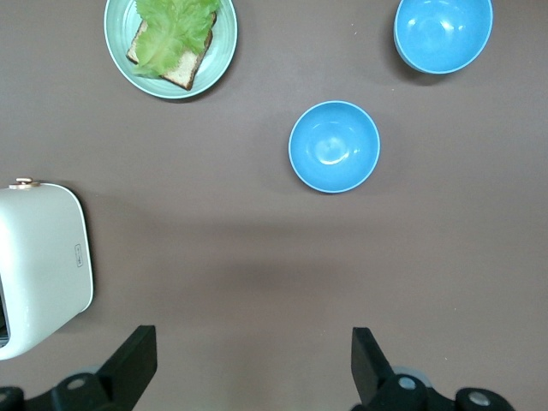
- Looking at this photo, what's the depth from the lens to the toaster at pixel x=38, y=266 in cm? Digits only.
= 44.2
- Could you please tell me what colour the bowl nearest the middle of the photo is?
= The bowl is blue.
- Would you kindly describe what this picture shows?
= Two bowls, a plate holding bread topped with lettuce, and a white toaster sit on a plain greyish-brown surface, with two black gripper fingers at the bottom edge.
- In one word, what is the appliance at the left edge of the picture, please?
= Toaster
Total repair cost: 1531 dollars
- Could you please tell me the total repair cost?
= The total repair cost is 1531 dollars.
